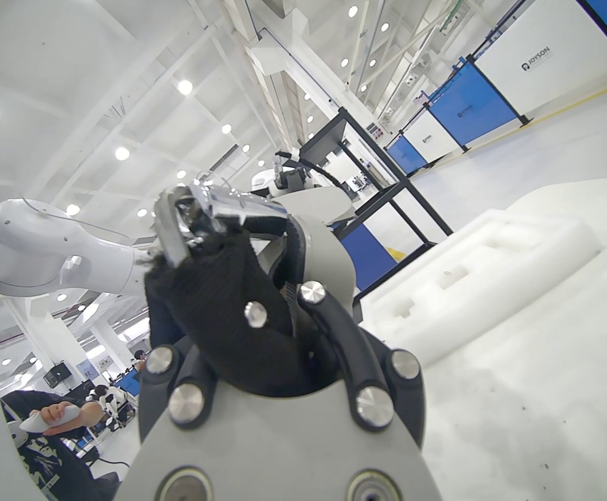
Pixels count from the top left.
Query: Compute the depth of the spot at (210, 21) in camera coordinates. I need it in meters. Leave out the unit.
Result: 3.65
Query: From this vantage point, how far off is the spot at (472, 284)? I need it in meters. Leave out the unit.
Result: 0.33
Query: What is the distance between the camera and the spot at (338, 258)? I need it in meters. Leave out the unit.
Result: 0.11
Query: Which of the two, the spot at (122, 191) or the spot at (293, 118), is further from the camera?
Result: spot at (293, 118)
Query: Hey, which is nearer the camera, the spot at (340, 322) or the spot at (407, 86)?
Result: spot at (340, 322)
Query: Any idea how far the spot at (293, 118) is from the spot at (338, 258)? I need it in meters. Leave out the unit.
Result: 6.89
